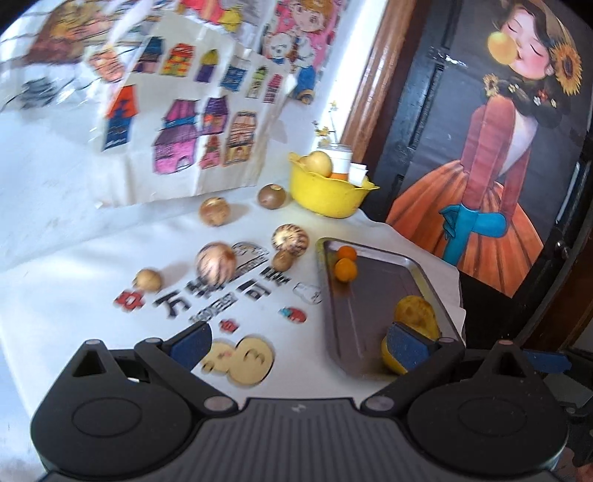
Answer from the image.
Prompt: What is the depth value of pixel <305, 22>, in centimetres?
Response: Pixel <305, 22> sits about 40 cm away.

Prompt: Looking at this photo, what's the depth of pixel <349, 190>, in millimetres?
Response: 547 mm.

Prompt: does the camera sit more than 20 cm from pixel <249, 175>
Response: yes

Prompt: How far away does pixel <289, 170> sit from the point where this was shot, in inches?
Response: It's about 26 in away.

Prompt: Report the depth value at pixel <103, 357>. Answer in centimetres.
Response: 7 cm or so.

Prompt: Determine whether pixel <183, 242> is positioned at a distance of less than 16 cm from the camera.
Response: no

